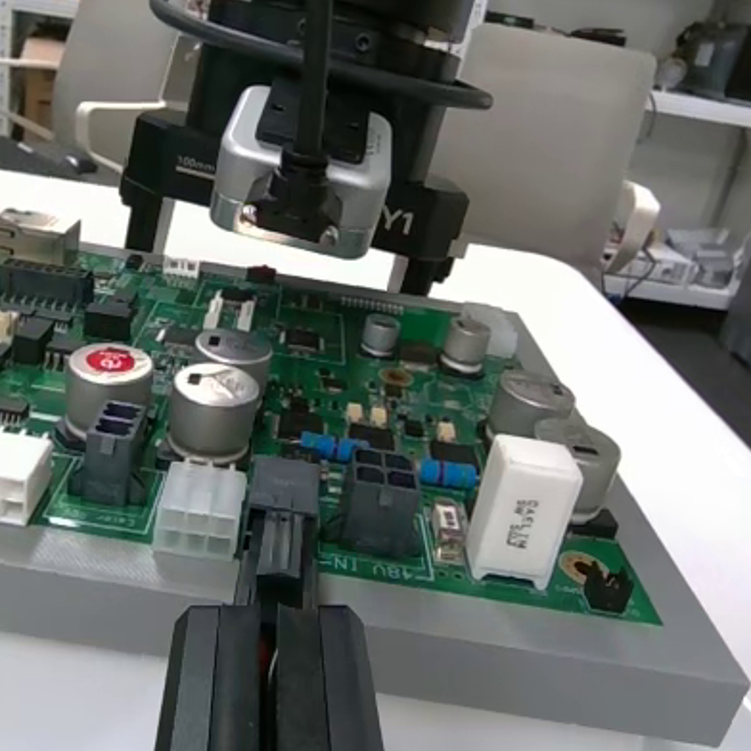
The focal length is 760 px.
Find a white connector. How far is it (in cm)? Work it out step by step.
Location: (190, 508)
Edges: (193, 554), (206, 465)
Size in pixels = √((206 − 193)² + (554 − 465)²) = 90 px
Real size ≈ 1.6 cm
Distance = focal length × real size / size in pixels = 760 × 1.6 / 90 = 13.5 cm
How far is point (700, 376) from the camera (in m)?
2.29
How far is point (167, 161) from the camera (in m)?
0.25
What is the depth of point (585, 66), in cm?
167.8
